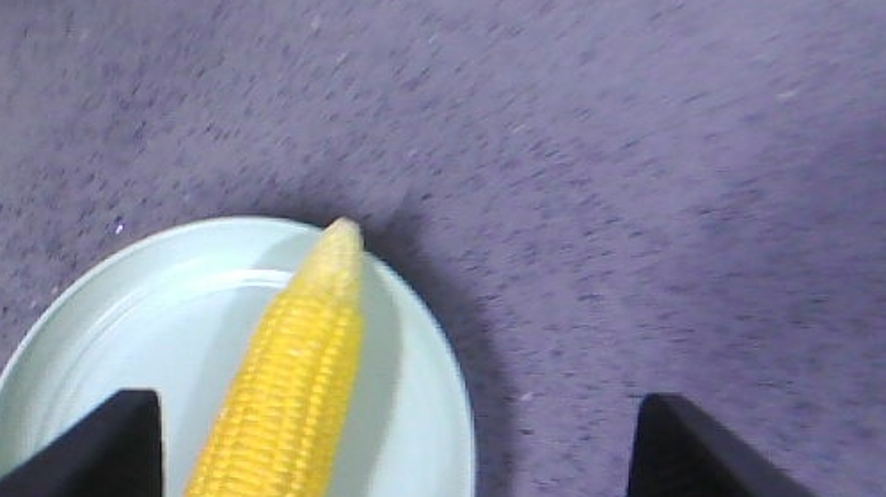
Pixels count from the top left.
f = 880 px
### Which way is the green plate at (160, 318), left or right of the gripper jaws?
left

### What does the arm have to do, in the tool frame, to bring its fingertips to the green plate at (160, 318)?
Left 99 mm, down 94 mm, forward 230 mm.

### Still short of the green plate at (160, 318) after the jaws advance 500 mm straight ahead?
Nope.

